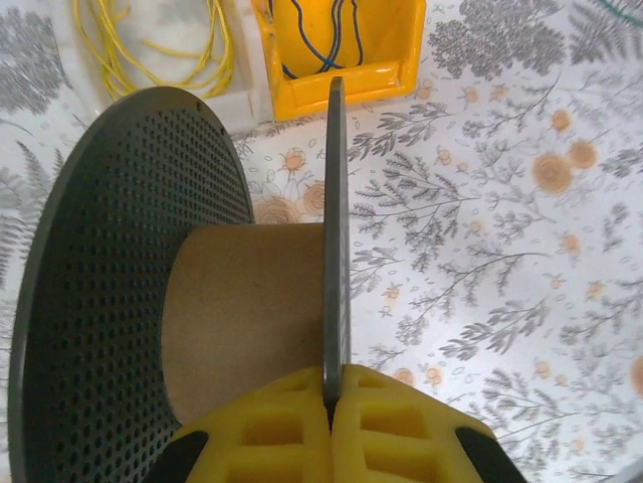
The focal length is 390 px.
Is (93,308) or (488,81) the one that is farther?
(488,81)

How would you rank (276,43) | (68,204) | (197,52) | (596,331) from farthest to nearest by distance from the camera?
1. (596,331)
2. (197,52)
3. (276,43)
4. (68,204)

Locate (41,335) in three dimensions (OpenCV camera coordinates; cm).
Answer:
(-6.2, 2.0, 8.5)

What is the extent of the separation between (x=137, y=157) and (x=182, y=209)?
0.108 feet

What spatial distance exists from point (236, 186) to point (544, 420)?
1.035 ft

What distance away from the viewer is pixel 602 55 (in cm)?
39.4

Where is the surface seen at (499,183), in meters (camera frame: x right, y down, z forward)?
(0.159, -0.053, 0.353)

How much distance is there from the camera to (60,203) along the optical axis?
0.299 feet

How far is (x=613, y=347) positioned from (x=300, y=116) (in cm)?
34.0

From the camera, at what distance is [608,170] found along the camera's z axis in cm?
37.4

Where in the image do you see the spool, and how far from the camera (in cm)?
(131, 302), 11.8 cm

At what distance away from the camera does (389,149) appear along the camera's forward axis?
0.34 m

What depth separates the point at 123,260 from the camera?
0.12 m

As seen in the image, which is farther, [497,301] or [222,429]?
[497,301]

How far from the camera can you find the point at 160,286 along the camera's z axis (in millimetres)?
134

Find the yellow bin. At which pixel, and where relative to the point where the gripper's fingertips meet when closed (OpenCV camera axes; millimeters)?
(378, 81), offset (40, -162, 215)

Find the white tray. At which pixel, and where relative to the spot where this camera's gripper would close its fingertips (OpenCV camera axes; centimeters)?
(246,101), offset (-5.9, -13.7, 19.1)

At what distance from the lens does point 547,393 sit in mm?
331

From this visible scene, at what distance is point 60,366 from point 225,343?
2.01 inches

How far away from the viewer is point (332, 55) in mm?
319
